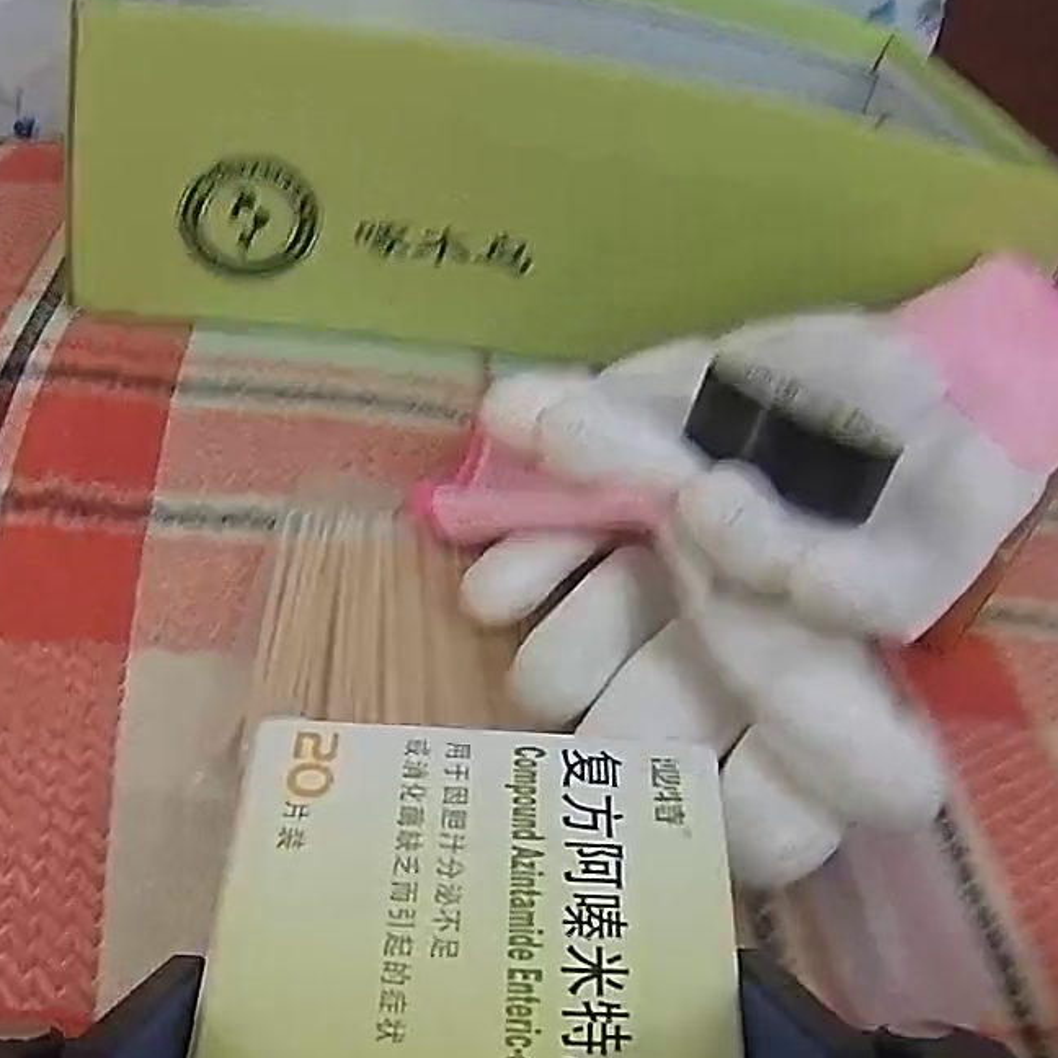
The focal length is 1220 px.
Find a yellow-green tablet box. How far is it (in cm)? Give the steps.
Position in the image: (484, 882)
Opposite edges: (195, 1033), (738, 1024)
Apparent size = sqrt((738 - 195)^2 + (1033 - 1024)^2) = 543 px
True size: about 6.2 cm
Depth = focal length * true size / apparent size = 1220 * 6.2 / 543 = 13.9 cm
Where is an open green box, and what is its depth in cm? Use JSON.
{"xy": [518, 149], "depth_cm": 27.7}
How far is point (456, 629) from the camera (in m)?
0.238
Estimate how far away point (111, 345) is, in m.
0.292
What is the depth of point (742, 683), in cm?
20.9
